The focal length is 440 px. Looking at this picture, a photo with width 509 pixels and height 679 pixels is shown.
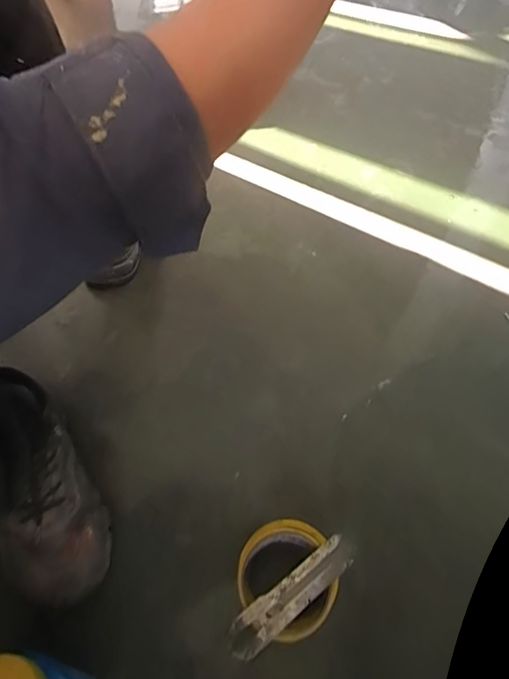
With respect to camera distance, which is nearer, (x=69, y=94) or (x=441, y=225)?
(x=69, y=94)

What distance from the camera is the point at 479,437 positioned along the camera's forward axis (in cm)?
55.2

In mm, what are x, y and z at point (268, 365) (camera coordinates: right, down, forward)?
(20, 36, 618)

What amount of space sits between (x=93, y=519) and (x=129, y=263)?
406mm

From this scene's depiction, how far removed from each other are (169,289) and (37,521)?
411 mm

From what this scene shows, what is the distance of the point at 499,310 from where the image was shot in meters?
0.659

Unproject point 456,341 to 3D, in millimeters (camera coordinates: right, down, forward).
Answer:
(287, 2, 633)

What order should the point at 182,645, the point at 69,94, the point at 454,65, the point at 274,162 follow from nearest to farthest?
the point at 69,94 < the point at 182,645 < the point at 274,162 < the point at 454,65

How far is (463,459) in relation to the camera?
536 millimetres

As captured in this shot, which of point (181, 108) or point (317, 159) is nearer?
point (181, 108)

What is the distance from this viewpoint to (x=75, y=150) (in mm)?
158

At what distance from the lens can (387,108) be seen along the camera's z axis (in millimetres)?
1075

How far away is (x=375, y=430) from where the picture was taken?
56.0 cm

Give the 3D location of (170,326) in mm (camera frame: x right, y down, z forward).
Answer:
(-130, -21, 689)

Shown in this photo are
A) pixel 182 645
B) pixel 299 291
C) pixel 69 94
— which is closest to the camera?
pixel 69 94

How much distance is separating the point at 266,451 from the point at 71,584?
0.245 m

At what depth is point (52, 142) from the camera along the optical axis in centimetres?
15.7

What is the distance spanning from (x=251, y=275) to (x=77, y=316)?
0.279 m

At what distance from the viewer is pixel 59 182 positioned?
16.0 centimetres

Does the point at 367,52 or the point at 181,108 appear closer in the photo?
the point at 181,108

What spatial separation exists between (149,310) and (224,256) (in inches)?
6.10

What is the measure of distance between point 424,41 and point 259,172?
0.885 m

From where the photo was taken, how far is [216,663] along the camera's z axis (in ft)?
1.760
